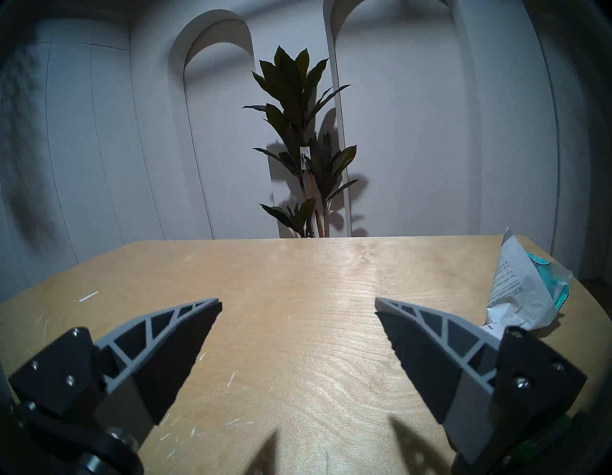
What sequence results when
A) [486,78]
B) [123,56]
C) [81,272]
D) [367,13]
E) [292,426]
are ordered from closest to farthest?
1. [292,426]
2. [81,272]
3. [486,78]
4. [367,13]
5. [123,56]

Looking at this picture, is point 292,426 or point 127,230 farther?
point 127,230

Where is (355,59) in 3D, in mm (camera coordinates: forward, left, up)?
(1366, -352, 1141)

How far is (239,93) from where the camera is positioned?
1.67m

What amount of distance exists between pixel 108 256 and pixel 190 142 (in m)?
1.53

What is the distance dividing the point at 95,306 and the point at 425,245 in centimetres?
63.3

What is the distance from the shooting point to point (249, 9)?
4.209ft

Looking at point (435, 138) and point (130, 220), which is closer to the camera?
point (435, 138)

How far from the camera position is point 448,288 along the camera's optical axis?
0.956ft

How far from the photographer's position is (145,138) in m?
1.83

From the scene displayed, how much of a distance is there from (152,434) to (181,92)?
229.2cm

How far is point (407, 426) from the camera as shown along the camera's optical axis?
0.458 ft

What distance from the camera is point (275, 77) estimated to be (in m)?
1.07

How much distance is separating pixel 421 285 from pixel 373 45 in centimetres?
164.1

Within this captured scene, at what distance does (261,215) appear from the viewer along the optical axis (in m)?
1.92

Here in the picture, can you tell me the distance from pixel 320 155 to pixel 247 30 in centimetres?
117.3

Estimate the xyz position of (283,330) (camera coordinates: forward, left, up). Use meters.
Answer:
(0.266, 0.020, -0.109)

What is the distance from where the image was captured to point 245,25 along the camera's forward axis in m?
1.49

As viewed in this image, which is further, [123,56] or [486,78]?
[123,56]

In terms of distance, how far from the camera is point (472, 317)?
0.23 meters

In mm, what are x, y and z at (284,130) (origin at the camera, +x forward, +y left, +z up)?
(1244, 88, 575)

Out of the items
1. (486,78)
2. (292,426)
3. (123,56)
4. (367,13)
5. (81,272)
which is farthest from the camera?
(123,56)

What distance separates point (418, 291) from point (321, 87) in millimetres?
1396
